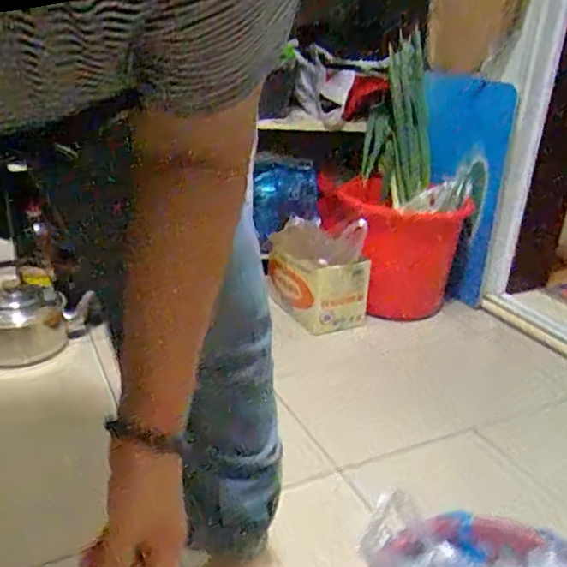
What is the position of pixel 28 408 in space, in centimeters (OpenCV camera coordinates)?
(-53.0, 26.1, 122.0)

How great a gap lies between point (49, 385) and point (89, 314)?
0.170 metres

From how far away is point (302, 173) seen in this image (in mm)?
1621

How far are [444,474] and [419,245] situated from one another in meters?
0.593

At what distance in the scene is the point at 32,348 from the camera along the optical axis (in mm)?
1261

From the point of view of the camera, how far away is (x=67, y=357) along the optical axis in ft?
4.137

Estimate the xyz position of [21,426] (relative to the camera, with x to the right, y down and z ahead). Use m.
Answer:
(-0.538, 0.293, 1.205)

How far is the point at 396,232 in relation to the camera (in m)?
1.561

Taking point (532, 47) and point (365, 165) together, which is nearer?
point (532, 47)

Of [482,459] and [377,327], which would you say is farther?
[377,327]

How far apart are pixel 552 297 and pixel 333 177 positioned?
2.185 ft

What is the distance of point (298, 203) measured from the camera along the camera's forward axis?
5.104ft

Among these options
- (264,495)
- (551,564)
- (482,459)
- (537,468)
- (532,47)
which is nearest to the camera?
(551,564)

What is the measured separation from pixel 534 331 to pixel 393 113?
685 millimetres

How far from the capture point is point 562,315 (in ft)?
4.821

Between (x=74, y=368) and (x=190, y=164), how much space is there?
908 millimetres

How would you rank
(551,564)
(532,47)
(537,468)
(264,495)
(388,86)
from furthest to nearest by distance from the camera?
(388,86) → (532,47) → (537,468) → (264,495) → (551,564)

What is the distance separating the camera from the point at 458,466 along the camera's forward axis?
1221 millimetres

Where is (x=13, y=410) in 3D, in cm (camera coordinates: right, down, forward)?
(-56.0, 26.3, 121.4)

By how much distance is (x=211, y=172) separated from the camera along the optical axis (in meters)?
0.469

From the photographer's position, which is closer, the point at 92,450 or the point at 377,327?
the point at 92,450

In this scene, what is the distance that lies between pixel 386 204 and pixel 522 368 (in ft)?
1.751

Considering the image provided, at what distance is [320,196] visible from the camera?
170.0 centimetres
